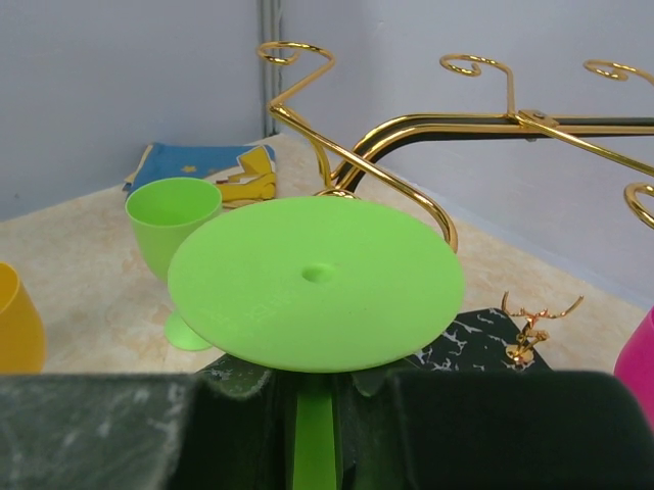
Q1. Please identify which of the point at [69, 360] and the point at [237, 474] is nearest the camera.
A1. point at [237, 474]

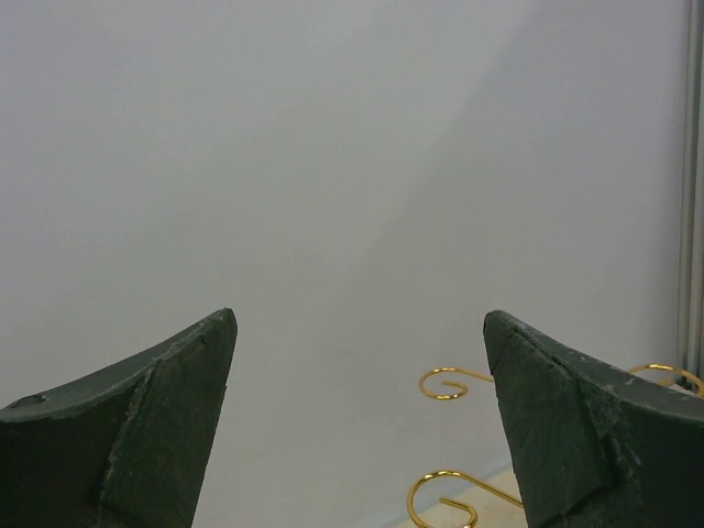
Q2. Please identify which of the point at [684, 19] and the point at [228, 501] is nearest the camera.
A2. point at [228, 501]

